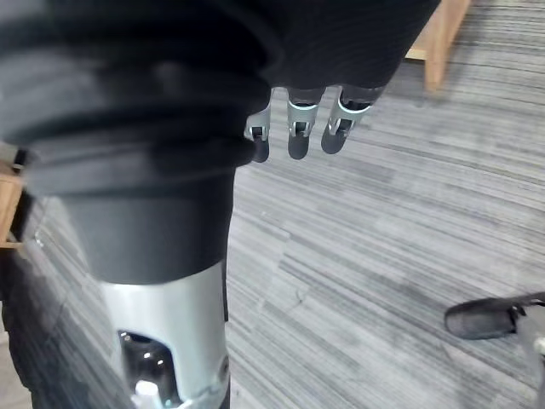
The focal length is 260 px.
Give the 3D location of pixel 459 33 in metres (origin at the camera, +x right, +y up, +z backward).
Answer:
(0.460, 0.429, -0.600)

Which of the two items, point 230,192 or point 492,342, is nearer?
point 230,192

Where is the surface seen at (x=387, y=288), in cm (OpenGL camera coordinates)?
(27.8, -16.9, -58.9)

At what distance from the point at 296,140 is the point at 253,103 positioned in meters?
0.123

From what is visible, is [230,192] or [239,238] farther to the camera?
[239,238]

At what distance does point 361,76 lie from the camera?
0.276 feet

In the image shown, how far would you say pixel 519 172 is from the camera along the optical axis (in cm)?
50.3

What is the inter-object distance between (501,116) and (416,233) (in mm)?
301

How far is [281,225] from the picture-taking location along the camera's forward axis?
0.759 metres

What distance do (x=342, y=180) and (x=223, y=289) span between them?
0.664m

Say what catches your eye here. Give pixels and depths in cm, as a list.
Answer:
- wooden furniture leg (444, 38): 46.8 cm

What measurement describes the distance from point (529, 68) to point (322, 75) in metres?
0.746

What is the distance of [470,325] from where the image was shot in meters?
0.478

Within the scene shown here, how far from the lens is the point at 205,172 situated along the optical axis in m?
0.051

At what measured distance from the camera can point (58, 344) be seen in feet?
3.948

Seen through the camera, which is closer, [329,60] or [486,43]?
[329,60]

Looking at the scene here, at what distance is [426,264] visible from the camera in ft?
1.829

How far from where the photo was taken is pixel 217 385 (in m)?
0.064
